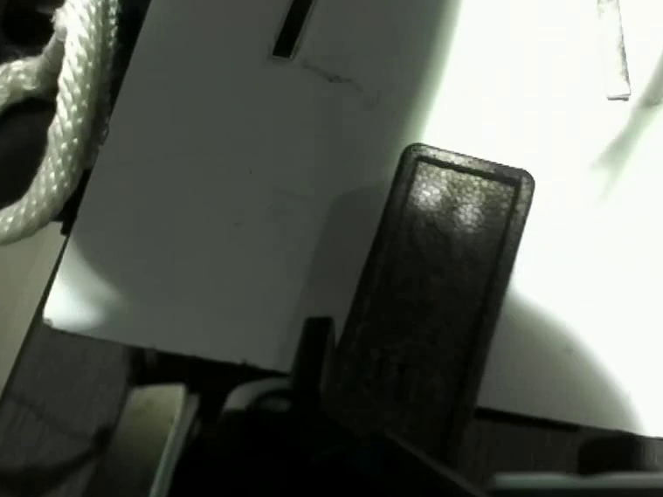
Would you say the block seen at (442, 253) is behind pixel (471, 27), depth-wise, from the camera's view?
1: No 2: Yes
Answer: 1
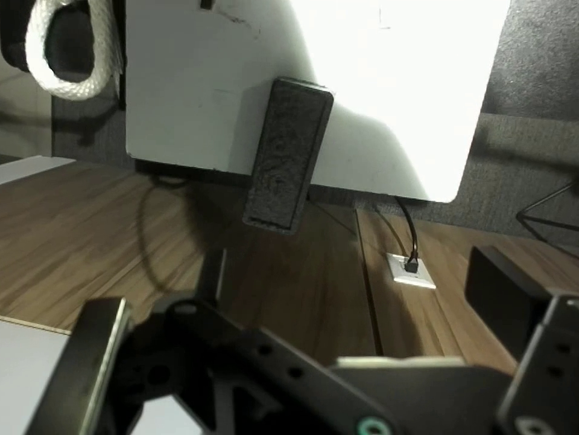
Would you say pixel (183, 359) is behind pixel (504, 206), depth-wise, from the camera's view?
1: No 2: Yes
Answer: 1
